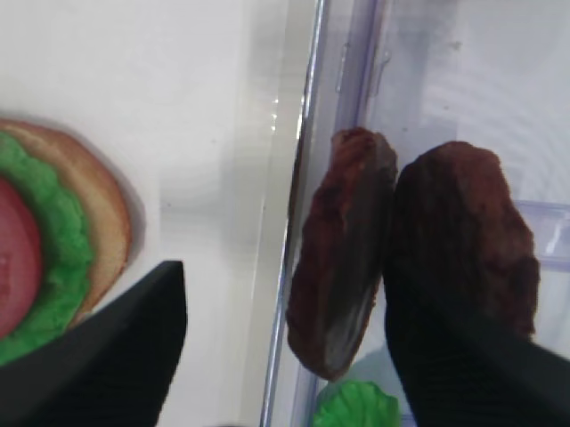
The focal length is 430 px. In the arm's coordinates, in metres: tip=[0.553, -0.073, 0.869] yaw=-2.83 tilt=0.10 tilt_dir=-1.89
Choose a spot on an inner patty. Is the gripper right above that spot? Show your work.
Inner patty: pixel (344, 302)
Spot straight below the gripper: (285, 284)
Gap right in the image: about 0.017 m
Gap up in the image: about -0.007 m
Image right, in the arm's axes = (cos(yaw), sin(yaw)) = (cos(-2.83), sin(-2.83)) = (-0.952, -0.307)
Image up, in the arm's axes = (-sin(yaw), cos(yaw)) = (0.307, -0.952)
Move = gap right * image right + gap up * image up = 0.017 * (-0.952, -0.307) + (-0.007) * (0.307, -0.952) = (-0.018, 0.001) m
New position = tip + move = (0.553, -0.073) + (-0.018, 0.001) = (0.535, -0.072) m
Length of the move = sqrt((-0.018)^2 + 0.001^2) = 0.018 m
Lined up (within 0.02 m)? 0.018 < 0.02, so yes
